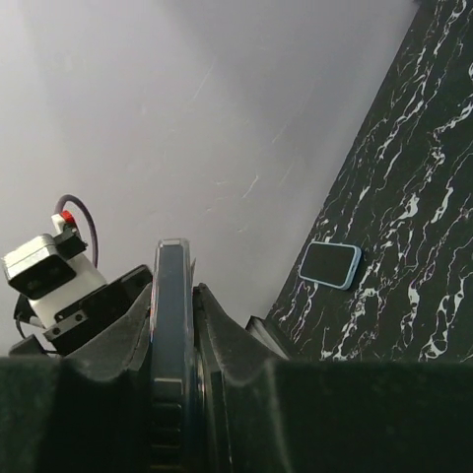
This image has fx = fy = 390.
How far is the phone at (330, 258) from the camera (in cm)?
70.4
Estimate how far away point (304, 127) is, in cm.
81.1
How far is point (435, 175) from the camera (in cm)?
54.7
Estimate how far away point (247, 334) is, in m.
0.094
